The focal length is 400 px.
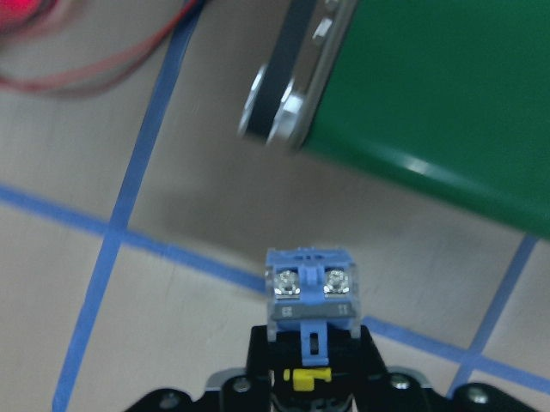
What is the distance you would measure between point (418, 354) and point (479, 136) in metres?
0.157

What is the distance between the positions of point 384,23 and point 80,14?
0.162 m

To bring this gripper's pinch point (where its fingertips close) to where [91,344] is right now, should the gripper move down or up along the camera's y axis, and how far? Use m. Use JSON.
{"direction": "down", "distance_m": 0.026}

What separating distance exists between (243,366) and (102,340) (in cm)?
8.8

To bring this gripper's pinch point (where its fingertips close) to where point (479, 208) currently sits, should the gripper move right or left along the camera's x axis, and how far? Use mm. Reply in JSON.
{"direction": "right", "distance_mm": 75}

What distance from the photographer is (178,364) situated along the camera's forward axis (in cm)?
24.9

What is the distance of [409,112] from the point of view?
0.525 feet

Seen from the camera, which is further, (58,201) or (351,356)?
(58,201)

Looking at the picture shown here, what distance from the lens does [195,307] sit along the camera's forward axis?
24.4 centimetres

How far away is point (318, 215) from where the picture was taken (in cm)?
23.8

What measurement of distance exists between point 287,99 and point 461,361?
21.2cm

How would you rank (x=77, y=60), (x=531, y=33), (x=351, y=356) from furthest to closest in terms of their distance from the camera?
1. (x=77, y=60)
2. (x=531, y=33)
3. (x=351, y=356)

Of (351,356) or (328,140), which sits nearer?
(351,356)

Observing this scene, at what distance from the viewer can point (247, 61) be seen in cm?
22.2

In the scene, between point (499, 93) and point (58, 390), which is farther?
point (58, 390)

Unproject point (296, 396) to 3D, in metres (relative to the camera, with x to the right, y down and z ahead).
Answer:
(0.006, 0.061, 0.130)

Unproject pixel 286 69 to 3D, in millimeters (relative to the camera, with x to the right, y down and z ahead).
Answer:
(4, -55, 159)

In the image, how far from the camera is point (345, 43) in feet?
0.504

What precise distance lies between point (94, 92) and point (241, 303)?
5.83 inches

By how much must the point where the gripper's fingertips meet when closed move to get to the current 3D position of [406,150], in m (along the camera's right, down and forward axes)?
(0.040, -0.081, 0.002)

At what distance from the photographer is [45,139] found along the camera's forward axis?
22.3 centimetres

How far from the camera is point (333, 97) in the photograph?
157 millimetres

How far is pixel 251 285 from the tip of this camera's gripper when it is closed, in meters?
0.089

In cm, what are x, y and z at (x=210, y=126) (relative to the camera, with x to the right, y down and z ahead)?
(-3.8, -4.6, 22.6)

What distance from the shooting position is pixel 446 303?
0.253 m

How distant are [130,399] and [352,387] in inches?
7.00

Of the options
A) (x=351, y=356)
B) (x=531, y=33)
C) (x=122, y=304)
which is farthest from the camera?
(x=122, y=304)
